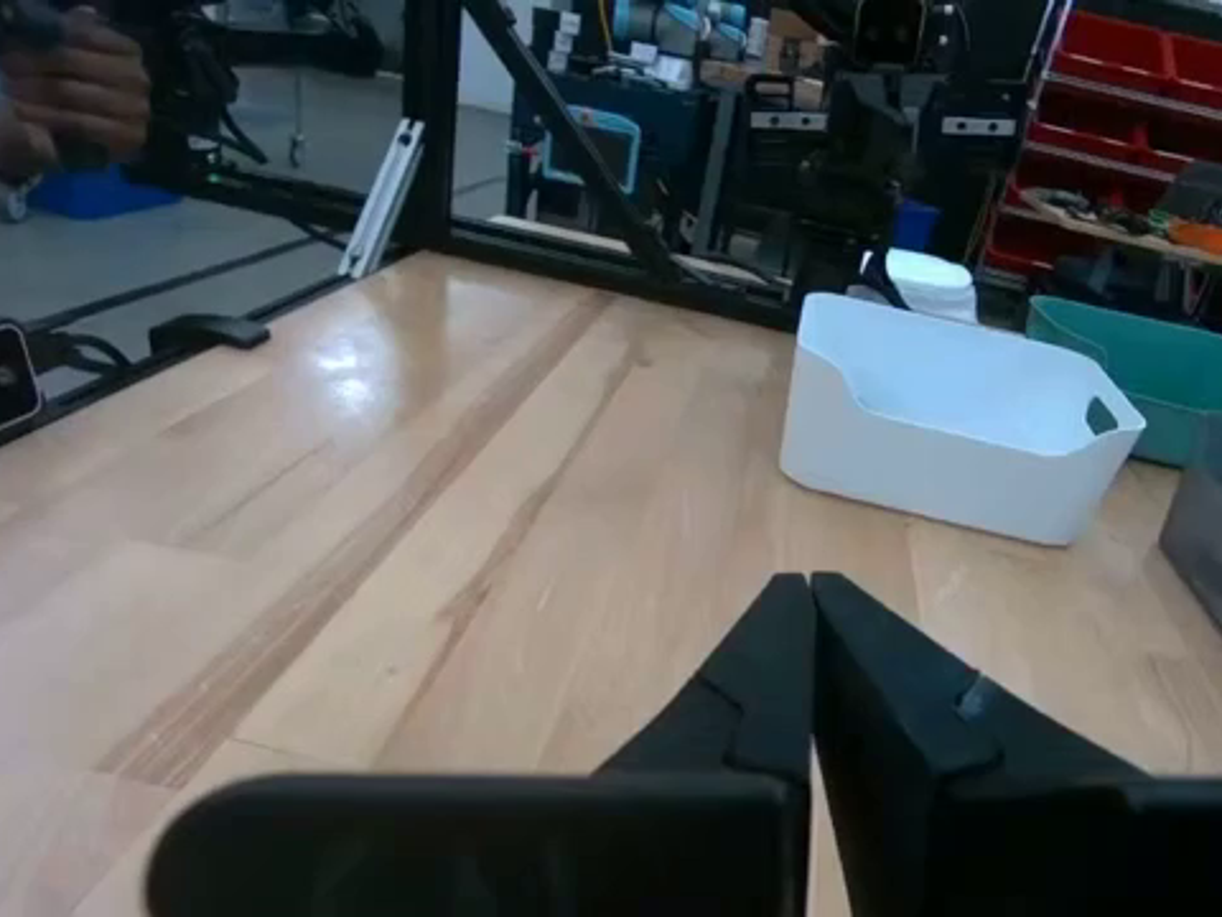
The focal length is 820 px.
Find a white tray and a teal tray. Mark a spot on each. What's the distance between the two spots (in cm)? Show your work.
White tray: at (943, 406), depth: about 54.3 cm
Teal tray: at (1187, 370), depth: about 70.2 cm
Offset across the image: about 25.7 cm
Depth offset = 70.2 - 54.3 = 15.9 cm
Distance = sqrt(offset across the image^2 + depth offset^2) = sqrt(25.7^2 + 15.9^2) = 30.2 cm
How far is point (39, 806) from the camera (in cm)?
21.6
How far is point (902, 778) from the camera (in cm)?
6.6
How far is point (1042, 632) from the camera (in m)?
0.384
